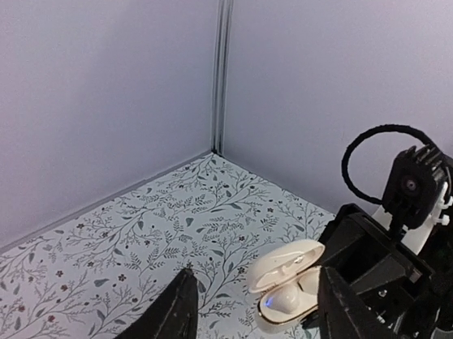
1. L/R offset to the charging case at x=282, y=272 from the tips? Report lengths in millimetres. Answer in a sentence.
The lateral move that lines the hand up with the charging case at x=282, y=272 is 13 millimetres to the right.
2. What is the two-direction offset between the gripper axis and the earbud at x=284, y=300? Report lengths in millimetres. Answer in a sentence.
The in-plane displacement from the gripper axis to the earbud at x=284, y=300 amounts to 14 millimetres to the right and 42 millimetres down.
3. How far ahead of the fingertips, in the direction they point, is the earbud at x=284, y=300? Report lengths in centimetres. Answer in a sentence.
Moving straight along its axis, the tool tip reaches the level of the earbud at x=284, y=300 after 1.6 centimetres.
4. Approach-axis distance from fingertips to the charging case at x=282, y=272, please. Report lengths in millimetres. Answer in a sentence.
Along the tool axis, the charging case at x=282, y=272 sits beyond the tool tip by 32 millimetres.
